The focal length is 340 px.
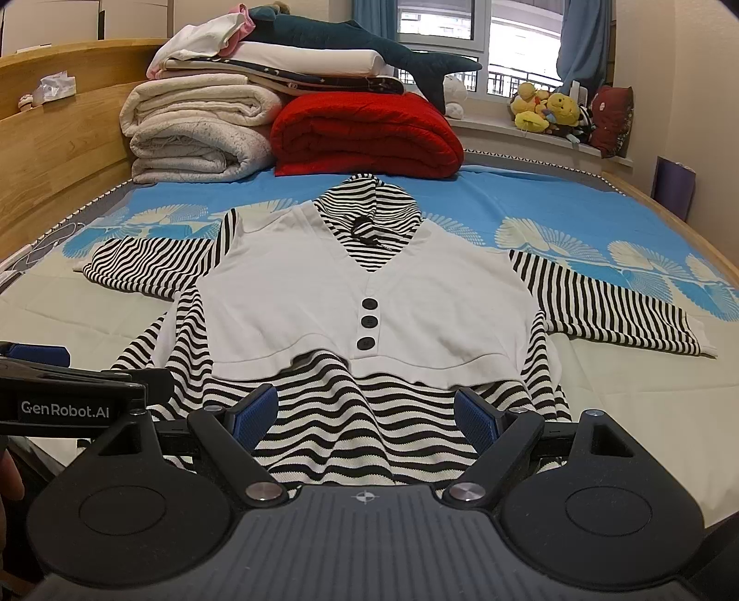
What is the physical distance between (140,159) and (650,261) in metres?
1.629

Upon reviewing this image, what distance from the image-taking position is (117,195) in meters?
0.921

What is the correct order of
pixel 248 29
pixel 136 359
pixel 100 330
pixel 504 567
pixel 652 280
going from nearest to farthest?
pixel 504 567 < pixel 136 359 < pixel 100 330 < pixel 652 280 < pixel 248 29

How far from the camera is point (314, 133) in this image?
925mm

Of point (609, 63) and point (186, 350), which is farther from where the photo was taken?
point (609, 63)

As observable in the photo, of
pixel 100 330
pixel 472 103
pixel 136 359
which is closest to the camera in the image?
pixel 136 359

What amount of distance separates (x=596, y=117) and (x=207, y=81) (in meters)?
1.744

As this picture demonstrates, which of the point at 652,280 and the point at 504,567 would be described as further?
the point at 652,280

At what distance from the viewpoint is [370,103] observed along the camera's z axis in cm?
87.0

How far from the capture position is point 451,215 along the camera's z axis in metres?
0.757

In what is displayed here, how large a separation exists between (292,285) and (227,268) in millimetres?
125

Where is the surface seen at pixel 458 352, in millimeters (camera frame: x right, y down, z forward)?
(108, 49, 393)

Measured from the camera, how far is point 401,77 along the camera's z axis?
101.6 centimetres

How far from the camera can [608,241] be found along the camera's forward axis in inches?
27.77

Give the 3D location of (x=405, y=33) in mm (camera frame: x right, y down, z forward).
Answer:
(263, -1854, 1754)

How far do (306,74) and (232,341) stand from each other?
94.7 centimetres

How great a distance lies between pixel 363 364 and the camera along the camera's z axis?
14.77 inches

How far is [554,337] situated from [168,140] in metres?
1.232

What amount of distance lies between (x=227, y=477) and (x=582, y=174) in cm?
177.1

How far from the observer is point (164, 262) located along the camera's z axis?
0.556 meters

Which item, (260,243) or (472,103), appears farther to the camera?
(472,103)

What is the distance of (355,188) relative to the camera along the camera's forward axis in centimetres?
76.3

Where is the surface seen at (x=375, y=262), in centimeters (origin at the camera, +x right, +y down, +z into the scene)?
(1.4, -8.0, 56.8)
